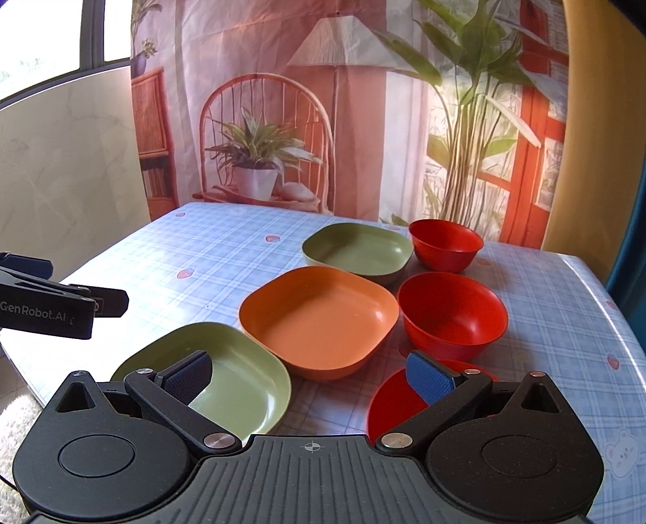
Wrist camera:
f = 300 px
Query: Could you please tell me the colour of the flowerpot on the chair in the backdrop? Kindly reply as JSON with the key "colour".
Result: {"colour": "white"}
Query: Report the depth value at the spot at pixel (67, 405).
Result: 6.2 cm.
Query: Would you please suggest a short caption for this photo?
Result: Gripper facing colourful dishes on a checked tablecloth
Query: How far does the camera sit from the spot at pixel (140, 453)?
Result: 4.7 cm.
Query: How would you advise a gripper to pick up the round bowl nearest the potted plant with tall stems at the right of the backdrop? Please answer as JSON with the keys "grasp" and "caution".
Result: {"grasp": "Pinch the rim with one finger inside the bowl and one outside, then lift straight up.", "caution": "Keep it level and avoid knocking the neighbouring dishes."}
Query: What distance is the orange plate at (319, 319) from the camera at?
Result: 33.5 cm.
Query: Tell me how far into the scene the spot at pixel (416, 422) sits, measured from the camera.
Result: 6.3 cm.
